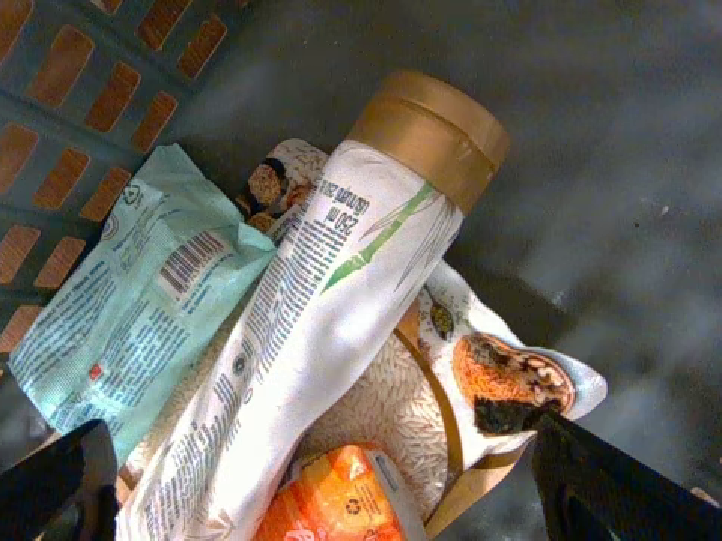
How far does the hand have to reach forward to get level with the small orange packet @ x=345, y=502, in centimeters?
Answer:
3.3 centimeters
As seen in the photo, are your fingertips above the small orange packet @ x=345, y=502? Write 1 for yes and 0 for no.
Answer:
1
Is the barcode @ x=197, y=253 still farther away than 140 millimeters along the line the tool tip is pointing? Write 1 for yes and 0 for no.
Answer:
0
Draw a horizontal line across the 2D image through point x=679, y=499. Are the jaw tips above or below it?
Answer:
above
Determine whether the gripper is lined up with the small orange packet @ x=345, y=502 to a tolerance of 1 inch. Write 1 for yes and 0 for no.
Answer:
0
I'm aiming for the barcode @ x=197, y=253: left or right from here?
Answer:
left
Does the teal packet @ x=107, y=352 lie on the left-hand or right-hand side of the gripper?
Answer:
left
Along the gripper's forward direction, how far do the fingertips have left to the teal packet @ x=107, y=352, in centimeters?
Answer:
7.9 centimeters
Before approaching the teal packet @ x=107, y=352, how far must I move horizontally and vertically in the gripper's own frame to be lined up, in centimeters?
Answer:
left: 8.2 centimeters / down: 3.5 centimeters
